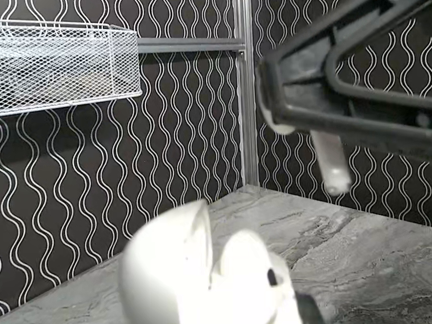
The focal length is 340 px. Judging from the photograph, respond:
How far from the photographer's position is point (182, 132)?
893 mm

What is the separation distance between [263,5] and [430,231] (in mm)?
678

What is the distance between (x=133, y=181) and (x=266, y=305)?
757 millimetres

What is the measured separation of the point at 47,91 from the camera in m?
0.511

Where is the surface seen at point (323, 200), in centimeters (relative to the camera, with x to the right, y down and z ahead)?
(30.0, 9.6, 94.2)

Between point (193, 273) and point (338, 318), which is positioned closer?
point (193, 273)

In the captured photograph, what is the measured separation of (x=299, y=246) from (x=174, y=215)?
2.170 ft

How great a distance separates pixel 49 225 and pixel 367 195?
2.317 feet

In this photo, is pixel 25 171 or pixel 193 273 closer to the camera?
pixel 193 273

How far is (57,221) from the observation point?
2.296ft

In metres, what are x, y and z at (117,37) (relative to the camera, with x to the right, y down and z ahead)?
(-0.163, -0.198, 0.584)

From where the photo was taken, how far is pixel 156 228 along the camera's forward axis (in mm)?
82

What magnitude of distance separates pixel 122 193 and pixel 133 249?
73.6 centimetres

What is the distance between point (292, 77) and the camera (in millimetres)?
72

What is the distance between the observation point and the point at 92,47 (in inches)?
21.83

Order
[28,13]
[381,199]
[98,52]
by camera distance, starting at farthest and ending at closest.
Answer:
[381,199], [28,13], [98,52]

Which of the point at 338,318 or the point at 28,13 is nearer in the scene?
the point at 338,318

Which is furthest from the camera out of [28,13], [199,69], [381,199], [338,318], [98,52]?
[199,69]

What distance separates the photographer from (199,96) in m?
0.922

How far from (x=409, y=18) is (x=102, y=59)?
56.1 centimetres

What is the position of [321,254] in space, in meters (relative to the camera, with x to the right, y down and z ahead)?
(0.207, 0.164, 0.667)

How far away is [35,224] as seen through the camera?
0.673 metres

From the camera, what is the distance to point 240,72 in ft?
3.334
